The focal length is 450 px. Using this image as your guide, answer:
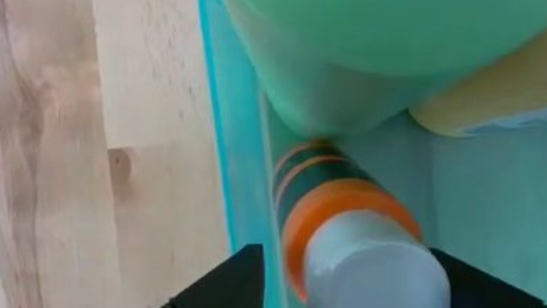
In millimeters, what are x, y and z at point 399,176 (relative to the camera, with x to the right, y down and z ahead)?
(51, 9, 180)

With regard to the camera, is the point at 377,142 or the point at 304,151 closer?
the point at 304,151

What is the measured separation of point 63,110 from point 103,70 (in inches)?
0.92

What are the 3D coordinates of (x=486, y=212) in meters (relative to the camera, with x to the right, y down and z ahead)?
(0.086, 0.024, 0.177)

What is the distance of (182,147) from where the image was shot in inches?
7.33

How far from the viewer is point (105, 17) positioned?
0.190 metres

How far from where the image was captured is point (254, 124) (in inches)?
7.19

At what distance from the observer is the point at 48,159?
0.190 meters

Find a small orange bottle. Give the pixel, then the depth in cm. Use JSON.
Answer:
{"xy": [360, 266], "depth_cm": 7.3}

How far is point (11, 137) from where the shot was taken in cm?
19.1

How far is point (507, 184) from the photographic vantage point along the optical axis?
0.177m

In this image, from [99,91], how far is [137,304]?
0.290 ft

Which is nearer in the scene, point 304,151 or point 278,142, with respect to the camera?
point 304,151

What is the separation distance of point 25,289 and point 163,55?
4.42 inches

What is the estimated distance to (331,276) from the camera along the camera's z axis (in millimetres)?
74

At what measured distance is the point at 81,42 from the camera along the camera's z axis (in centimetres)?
19.1

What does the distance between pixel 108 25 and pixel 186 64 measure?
3.5 centimetres
